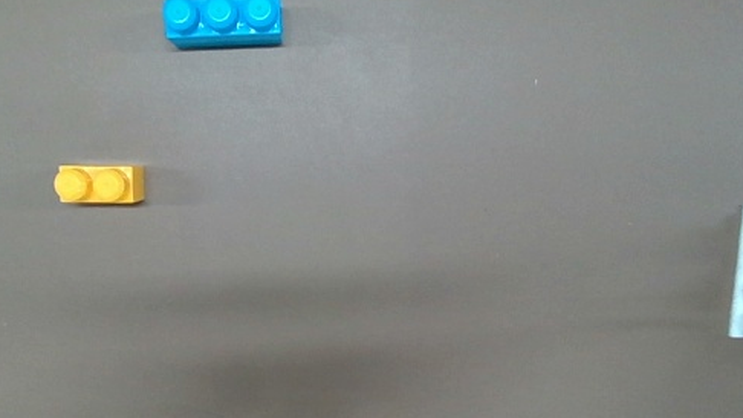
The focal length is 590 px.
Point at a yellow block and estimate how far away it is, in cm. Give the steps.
Pixel: (78, 184)
Opposite edges: (54, 185), (142, 185)
Size in the image = 142 - 54 = 88 px
True size: about 7.1 cm
Distance from the camera = focal length * true size / size in the image = 590 * 7.1 / 88 = 47.6 cm
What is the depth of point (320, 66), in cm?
52.4
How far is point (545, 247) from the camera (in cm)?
55.3
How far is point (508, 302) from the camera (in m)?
0.56
